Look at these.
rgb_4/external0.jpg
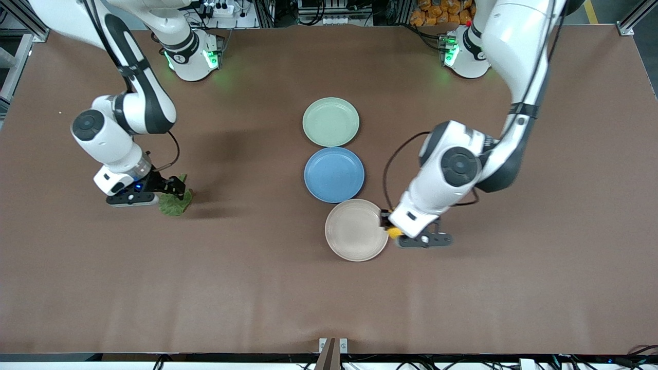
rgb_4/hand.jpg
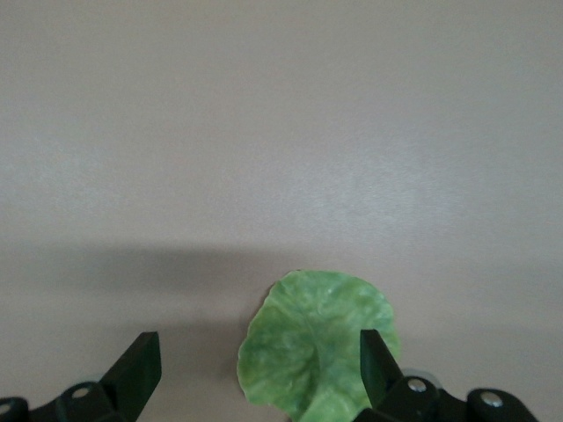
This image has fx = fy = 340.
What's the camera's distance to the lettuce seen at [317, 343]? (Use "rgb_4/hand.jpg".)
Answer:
approximately 0.237 m
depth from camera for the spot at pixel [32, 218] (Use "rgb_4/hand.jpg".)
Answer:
approximately 0.249 m
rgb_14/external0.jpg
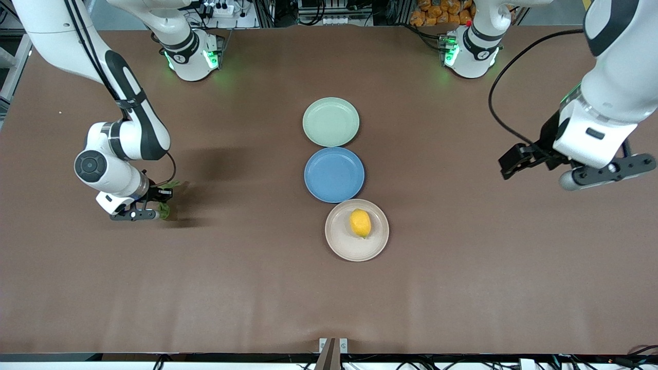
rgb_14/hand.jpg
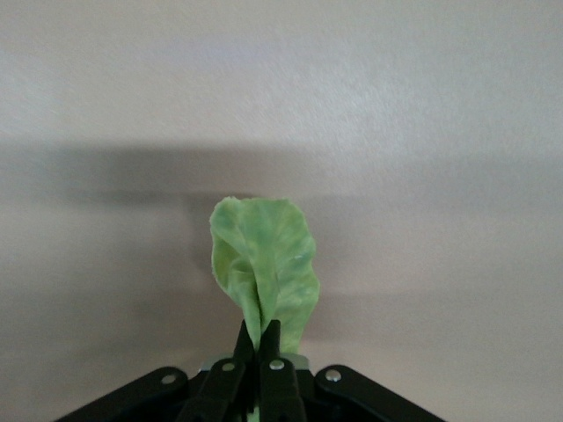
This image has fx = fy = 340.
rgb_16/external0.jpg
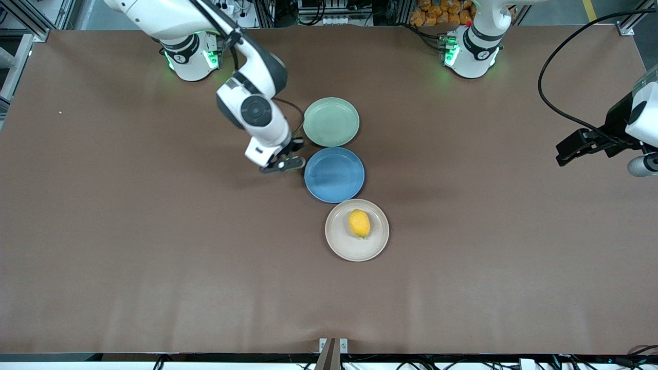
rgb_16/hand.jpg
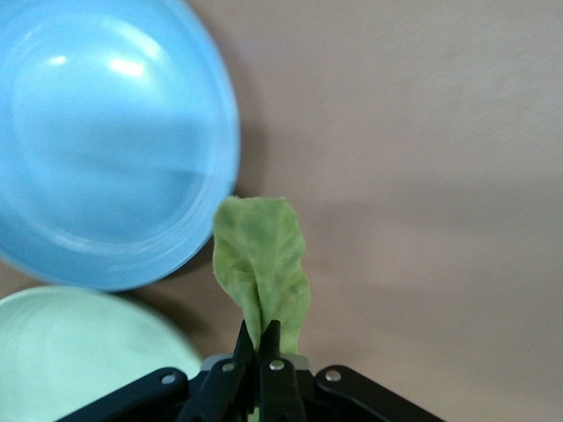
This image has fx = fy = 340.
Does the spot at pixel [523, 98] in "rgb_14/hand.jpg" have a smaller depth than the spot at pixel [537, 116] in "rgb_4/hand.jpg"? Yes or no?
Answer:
yes
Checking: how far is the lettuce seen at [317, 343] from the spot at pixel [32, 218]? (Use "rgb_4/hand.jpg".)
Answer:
approximately 0.227 m
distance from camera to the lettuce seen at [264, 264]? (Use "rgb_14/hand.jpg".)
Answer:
approximately 0.144 m
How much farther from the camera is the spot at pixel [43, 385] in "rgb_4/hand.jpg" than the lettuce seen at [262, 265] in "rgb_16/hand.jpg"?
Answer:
0.101 m
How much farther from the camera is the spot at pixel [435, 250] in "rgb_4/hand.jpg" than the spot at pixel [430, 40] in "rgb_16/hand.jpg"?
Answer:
0.052 m
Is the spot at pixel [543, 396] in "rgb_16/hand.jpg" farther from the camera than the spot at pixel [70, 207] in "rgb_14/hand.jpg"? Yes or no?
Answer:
yes
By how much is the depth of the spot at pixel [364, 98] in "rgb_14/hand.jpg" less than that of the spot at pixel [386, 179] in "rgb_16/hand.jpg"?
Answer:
0.046 m
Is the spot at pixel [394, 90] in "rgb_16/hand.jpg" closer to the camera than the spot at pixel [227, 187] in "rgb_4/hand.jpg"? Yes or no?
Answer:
yes
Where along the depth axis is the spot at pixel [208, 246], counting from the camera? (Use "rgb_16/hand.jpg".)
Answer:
approximately 0.239 m
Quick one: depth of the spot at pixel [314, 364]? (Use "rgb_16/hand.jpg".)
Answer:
approximately 0.260 m
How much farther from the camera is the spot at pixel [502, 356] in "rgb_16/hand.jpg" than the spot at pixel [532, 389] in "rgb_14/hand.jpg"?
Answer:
0.035 m
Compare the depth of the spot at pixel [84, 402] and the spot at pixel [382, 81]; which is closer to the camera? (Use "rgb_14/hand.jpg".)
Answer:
the spot at pixel [382, 81]
